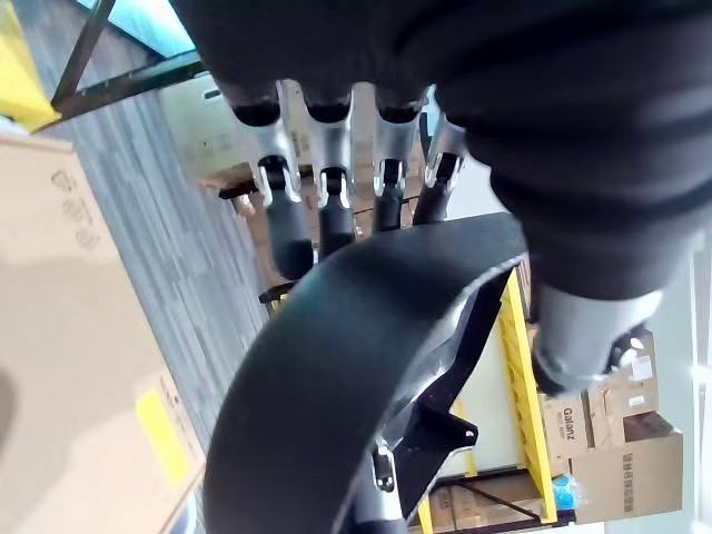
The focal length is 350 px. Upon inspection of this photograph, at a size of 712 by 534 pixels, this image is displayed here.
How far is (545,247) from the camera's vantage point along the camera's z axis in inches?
2.76

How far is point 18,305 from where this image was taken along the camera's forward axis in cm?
25.3

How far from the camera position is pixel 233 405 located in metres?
0.113

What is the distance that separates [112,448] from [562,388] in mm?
369

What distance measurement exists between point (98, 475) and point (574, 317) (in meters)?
0.373

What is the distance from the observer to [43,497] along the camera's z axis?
24.2 cm

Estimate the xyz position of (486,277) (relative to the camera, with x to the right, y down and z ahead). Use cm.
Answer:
(3.4, -0.3, 9.5)

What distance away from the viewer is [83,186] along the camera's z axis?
0.370 meters

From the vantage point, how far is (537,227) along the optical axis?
0.068 m

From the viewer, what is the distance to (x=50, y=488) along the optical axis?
0.248 metres

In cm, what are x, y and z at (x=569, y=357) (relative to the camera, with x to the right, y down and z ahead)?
(5.6, 1.9, 9.5)

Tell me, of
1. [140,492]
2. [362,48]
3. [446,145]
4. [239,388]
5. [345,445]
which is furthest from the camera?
[140,492]

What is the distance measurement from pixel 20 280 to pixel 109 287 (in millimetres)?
91

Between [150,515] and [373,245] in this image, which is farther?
[150,515]

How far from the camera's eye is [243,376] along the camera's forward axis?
4.60 inches

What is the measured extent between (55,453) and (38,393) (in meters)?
0.047

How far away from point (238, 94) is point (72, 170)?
1.285 feet

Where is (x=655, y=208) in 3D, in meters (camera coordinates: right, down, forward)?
(0.047, -0.013, 0.056)

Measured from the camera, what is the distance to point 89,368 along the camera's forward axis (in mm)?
304

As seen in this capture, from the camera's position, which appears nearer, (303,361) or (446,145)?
(303,361)

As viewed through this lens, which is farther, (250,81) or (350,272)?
(350,272)

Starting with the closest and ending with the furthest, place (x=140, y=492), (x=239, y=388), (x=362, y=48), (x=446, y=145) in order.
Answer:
(x=362, y=48) < (x=239, y=388) < (x=446, y=145) < (x=140, y=492)

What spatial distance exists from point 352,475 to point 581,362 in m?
0.068
